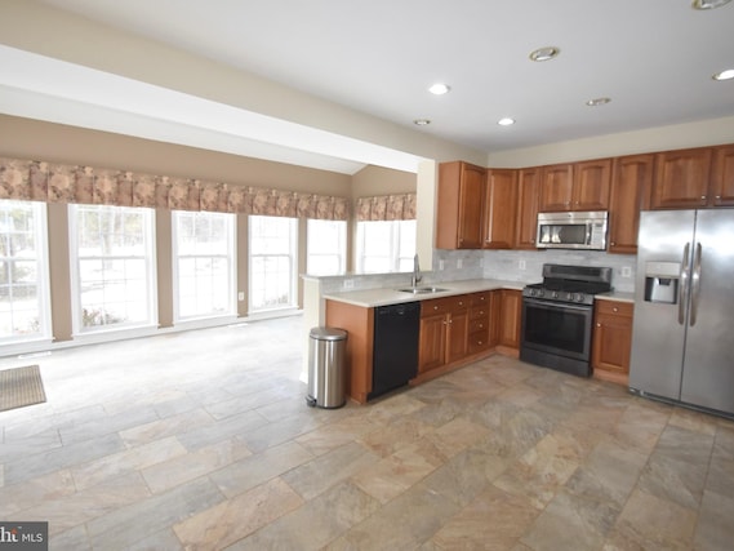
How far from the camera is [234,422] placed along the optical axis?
2.99 meters

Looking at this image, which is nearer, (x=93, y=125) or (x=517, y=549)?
(x=517, y=549)

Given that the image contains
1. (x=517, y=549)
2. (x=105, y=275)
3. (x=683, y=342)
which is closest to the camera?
(x=517, y=549)

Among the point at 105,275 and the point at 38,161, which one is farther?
the point at 105,275

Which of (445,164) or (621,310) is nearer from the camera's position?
(621,310)

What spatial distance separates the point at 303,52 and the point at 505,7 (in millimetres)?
1326

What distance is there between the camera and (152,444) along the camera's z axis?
266cm

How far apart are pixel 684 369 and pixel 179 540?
13.4 feet

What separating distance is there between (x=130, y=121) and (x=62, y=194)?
1209 mm

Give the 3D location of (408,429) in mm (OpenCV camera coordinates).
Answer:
(323, 1191, 2924)

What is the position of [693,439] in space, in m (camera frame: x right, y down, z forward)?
(2.50, 1.25, 2.86)

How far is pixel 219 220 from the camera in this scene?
20.0ft

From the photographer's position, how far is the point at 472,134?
4.50 metres

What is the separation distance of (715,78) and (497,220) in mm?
2437

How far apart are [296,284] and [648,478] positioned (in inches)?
230

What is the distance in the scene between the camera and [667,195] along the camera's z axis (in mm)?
3710

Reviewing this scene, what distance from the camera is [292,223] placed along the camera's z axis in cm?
698

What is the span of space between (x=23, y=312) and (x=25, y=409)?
211 cm

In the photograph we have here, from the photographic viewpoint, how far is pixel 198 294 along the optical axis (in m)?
5.96

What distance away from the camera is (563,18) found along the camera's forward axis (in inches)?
83.3

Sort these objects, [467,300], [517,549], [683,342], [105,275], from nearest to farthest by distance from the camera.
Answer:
[517,549] → [683,342] → [467,300] → [105,275]

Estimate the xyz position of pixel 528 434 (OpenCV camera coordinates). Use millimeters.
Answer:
(1242, 1219, 2883)

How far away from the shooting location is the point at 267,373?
4.07m
